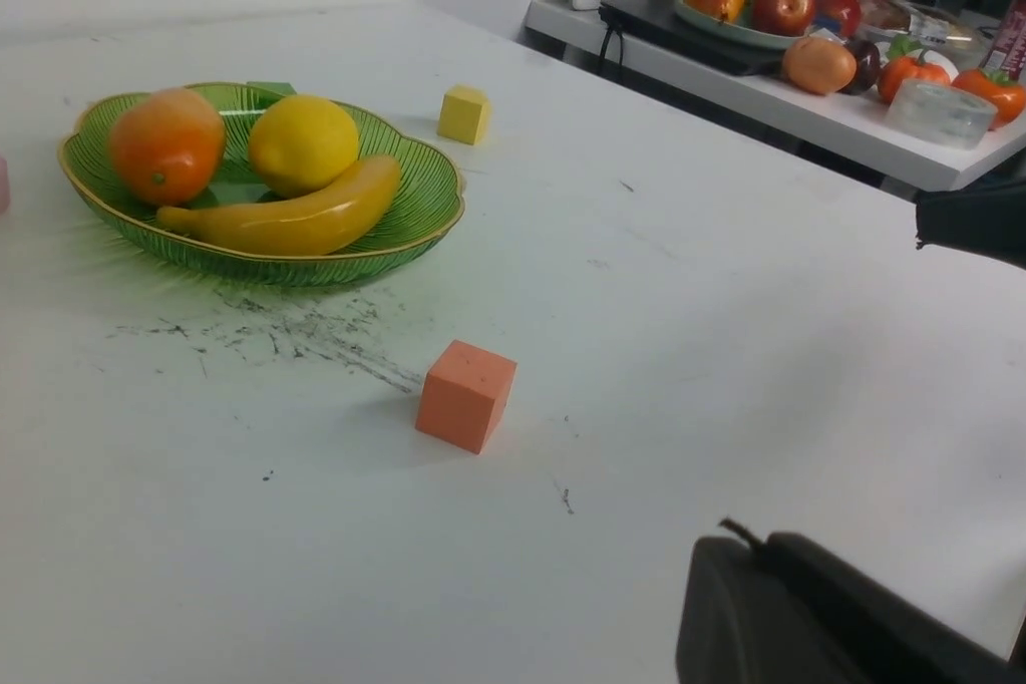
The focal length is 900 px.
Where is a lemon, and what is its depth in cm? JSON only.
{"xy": [305, 141], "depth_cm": 57.0}
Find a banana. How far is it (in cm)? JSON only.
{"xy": [309, 224], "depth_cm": 53.8}
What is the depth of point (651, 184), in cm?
78.8
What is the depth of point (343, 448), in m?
0.437
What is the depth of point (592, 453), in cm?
47.3
